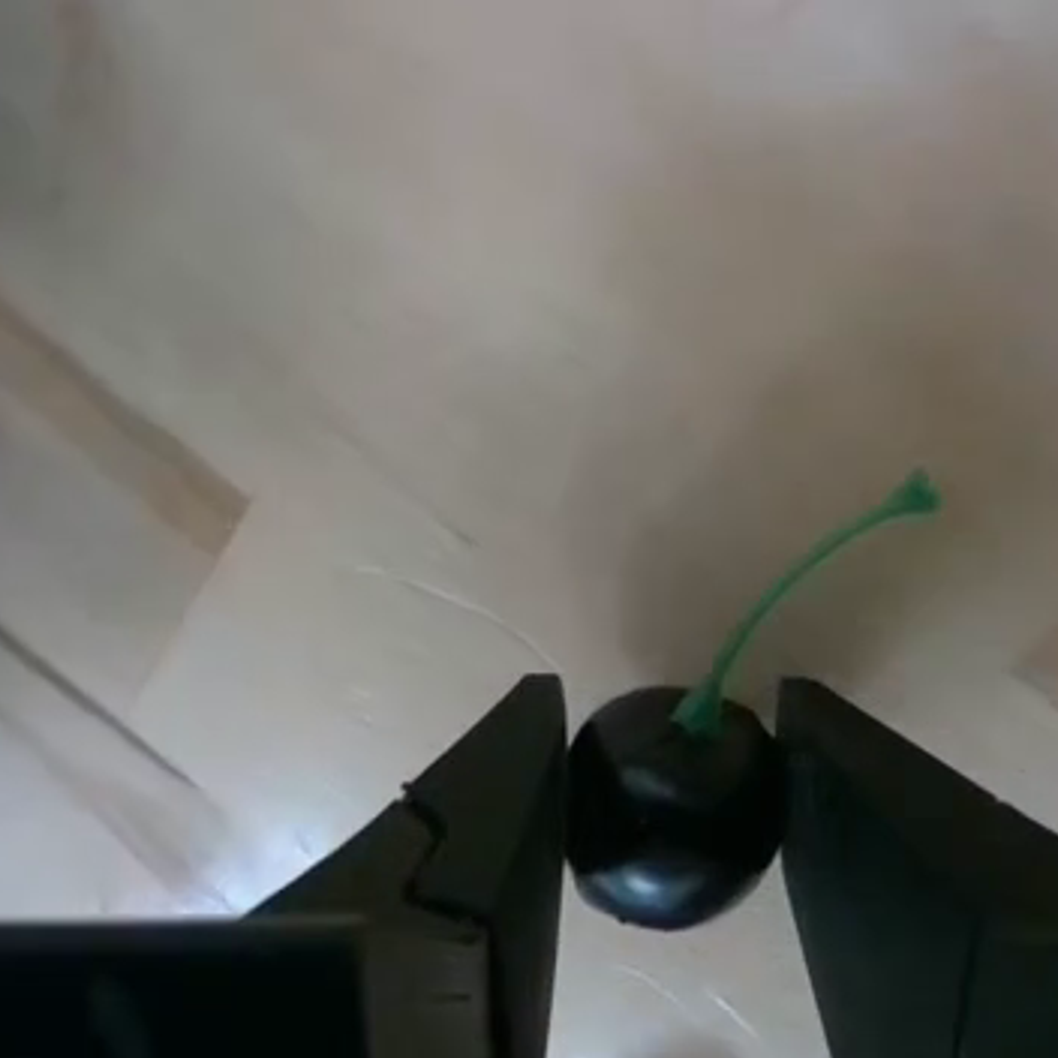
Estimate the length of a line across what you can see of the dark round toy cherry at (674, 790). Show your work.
Physical size: about 2.4 cm
Edge pixels: (674, 689), (674, 927)
Size in the image = 927 - 689 = 238 px
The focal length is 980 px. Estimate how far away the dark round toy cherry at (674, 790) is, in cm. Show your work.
Depth = focal length * physical size / size in the image = 980 * 2.4 / 238 = 9.9 cm
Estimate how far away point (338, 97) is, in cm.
11.8
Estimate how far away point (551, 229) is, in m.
0.12
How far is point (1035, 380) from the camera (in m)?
0.11
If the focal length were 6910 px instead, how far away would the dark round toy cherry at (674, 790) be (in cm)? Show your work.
Depth = focal length * physical size / size in the image = 6910 * 2.4 / 238 = 69.7 cm
